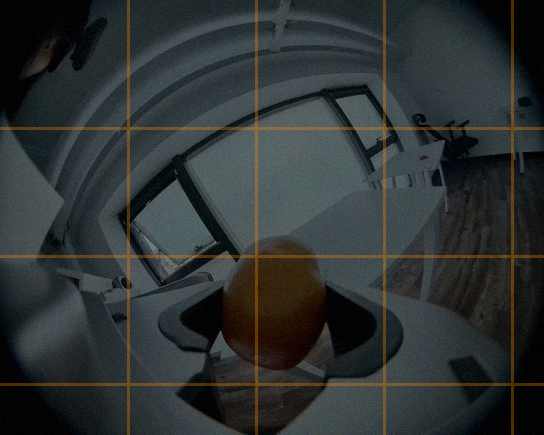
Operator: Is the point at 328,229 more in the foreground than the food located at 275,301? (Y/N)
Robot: N
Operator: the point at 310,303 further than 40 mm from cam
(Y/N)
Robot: Y
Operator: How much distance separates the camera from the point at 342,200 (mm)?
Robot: 792 mm
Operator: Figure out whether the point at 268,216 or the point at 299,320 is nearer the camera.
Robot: The point at 299,320
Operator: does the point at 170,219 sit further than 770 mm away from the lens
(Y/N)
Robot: Y
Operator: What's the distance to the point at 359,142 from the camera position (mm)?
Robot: 1066 mm
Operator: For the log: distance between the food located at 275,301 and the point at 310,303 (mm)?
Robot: 24 mm
